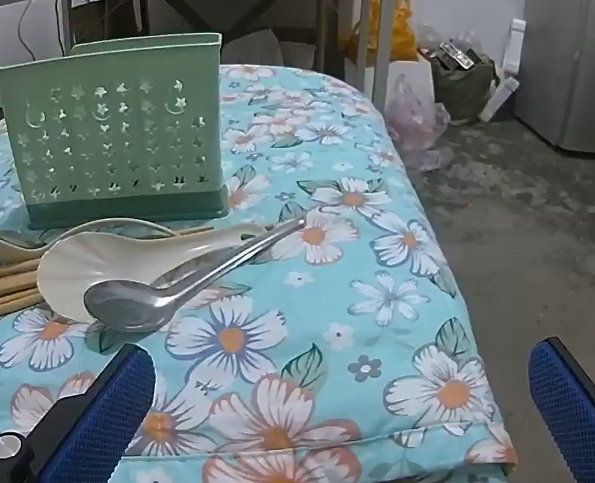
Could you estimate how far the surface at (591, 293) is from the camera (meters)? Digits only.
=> 1.027
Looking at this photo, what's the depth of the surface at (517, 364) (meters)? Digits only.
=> 0.864
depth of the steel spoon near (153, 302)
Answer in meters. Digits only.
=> 0.281
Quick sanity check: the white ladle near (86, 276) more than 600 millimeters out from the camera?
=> No
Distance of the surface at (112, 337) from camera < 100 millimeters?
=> No
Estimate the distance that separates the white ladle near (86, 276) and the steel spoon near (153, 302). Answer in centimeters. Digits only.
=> 5.4
